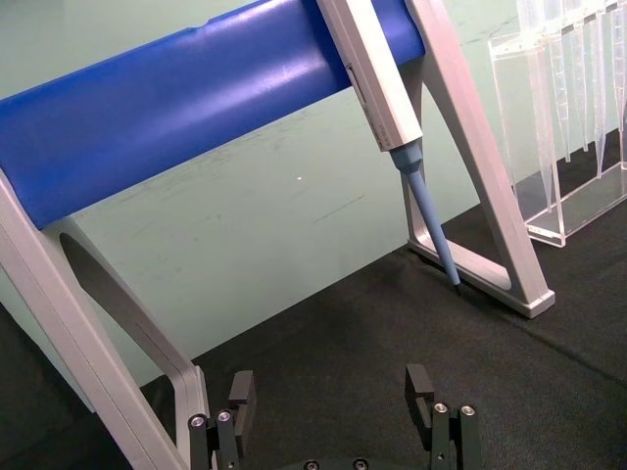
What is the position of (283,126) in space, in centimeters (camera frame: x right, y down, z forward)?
(-5.5, -18.0, 67.7)

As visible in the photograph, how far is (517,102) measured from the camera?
0.330 m

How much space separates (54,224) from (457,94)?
270 mm

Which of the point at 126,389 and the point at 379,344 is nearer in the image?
the point at 126,389

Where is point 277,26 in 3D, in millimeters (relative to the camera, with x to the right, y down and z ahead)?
(-23, -124, 234)

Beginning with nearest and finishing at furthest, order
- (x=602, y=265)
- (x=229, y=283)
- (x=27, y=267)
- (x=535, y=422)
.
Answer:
(x=27, y=267) < (x=535, y=422) < (x=602, y=265) < (x=229, y=283)

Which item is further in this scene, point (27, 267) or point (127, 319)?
point (127, 319)

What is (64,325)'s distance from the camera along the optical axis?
0.692ft

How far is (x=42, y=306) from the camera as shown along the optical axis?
208mm

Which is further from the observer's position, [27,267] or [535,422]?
[535,422]

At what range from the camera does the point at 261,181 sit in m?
0.695

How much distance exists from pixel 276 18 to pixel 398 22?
0.260 ft

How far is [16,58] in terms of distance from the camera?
1.724 ft

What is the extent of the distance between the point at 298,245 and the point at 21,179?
1.873 ft

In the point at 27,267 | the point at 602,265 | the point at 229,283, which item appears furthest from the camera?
the point at 229,283

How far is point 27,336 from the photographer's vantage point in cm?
64.4

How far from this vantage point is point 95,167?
21.7 centimetres

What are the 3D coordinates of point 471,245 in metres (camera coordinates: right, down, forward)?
(0.161, 0.017, 0.396)

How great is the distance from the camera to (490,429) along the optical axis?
23.3 cm

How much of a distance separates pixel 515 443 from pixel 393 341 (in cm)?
12.1

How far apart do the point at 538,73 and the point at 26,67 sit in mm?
630

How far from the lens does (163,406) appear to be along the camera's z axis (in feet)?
1.195

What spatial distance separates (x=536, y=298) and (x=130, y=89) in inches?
12.35
